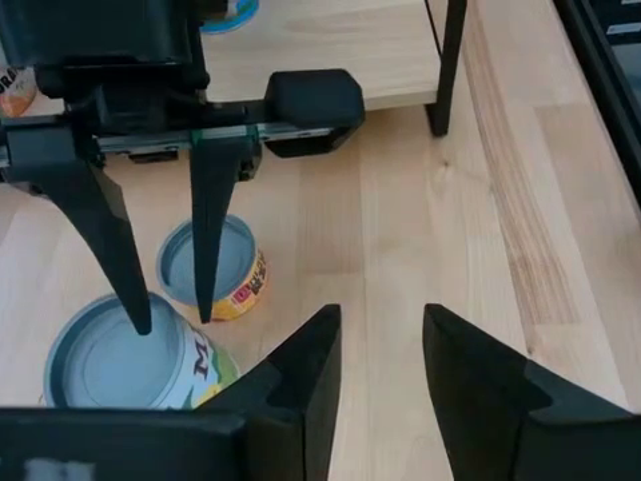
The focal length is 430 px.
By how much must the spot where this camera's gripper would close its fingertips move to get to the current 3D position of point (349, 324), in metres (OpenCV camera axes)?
(0.004, 0.034, 0.170)

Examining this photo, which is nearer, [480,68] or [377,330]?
[377,330]

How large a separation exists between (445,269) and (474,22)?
26.8cm

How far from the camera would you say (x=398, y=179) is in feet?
1.083

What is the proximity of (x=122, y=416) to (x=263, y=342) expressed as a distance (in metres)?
0.250

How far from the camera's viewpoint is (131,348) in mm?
203

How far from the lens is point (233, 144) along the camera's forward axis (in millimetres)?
188

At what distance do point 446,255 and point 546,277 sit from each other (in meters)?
0.066

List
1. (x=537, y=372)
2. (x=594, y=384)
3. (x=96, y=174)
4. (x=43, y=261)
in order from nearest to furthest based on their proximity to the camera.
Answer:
(x=537, y=372), (x=96, y=174), (x=594, y=384), (x=43, y=261)

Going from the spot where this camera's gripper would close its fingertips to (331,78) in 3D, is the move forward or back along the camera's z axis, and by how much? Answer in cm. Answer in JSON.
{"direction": "forward", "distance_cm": 7.7}

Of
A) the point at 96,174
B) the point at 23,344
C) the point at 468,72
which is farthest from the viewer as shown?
the point at 468,72

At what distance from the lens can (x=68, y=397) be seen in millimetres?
195

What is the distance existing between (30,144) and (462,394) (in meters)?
0.171

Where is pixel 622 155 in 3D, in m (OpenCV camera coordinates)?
(0.231, -0.065, 0.317)

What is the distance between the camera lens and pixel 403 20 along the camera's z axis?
351 millimetres

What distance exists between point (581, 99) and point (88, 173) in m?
0.364

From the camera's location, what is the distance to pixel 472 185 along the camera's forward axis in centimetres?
31.8

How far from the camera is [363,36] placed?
0.347 metres

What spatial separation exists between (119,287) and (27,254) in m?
0.208

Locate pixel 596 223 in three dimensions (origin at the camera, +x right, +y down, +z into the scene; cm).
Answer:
(19.2, -1.2, 29.0)

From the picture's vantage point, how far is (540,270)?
279mm

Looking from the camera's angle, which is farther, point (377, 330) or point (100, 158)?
point (377, 330)

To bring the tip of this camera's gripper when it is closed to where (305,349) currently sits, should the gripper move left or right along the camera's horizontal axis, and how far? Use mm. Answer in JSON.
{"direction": "left", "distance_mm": 18}

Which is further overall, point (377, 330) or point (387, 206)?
point (387, 206)

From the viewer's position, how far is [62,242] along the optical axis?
34.4 cm

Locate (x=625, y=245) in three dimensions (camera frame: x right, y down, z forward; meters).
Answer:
(0.206, 0.003, 0.279)

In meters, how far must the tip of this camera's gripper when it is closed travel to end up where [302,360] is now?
0.040
